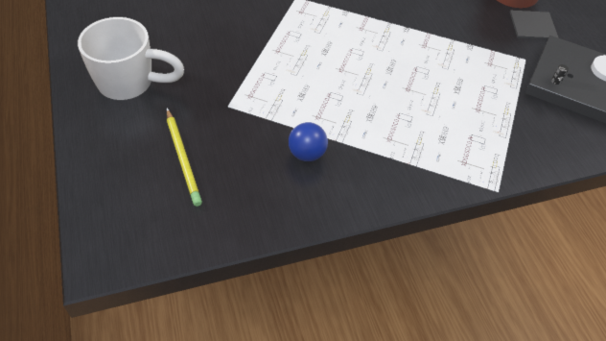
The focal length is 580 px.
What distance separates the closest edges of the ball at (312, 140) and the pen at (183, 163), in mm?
99 millimeters
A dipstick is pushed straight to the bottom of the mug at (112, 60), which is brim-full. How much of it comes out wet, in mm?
58 millimeters
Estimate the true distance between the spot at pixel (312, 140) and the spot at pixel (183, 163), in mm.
130 millimeters
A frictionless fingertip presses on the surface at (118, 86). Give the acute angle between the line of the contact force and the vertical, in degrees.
83 degrees
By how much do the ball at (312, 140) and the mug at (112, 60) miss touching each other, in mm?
138 millimeters
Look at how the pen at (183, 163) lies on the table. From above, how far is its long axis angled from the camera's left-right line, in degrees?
69 degrees
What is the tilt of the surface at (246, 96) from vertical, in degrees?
90 degrees
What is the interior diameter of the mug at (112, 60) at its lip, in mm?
66 millimeters
